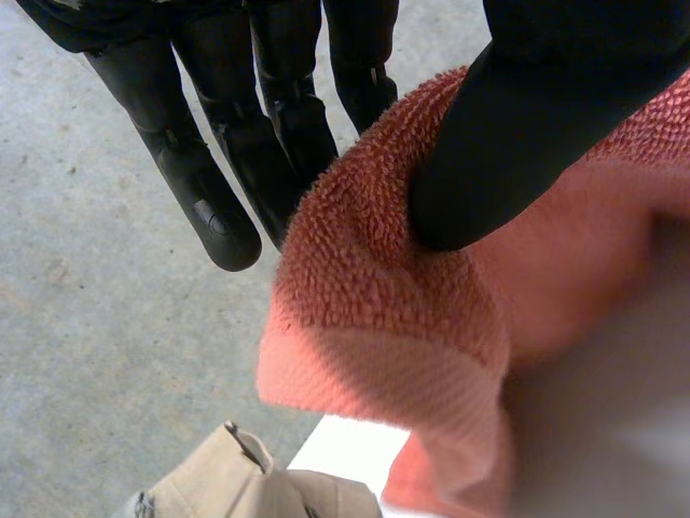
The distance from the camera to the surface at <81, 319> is 55.9 centimetres.
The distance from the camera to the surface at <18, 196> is 55.8 centimetres.
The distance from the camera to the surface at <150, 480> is 55.7 centimetres.
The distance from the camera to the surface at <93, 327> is 56.2 centimetres.
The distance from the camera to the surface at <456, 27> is 74.9 centimetres.
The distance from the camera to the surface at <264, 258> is 62.5 centimetres.
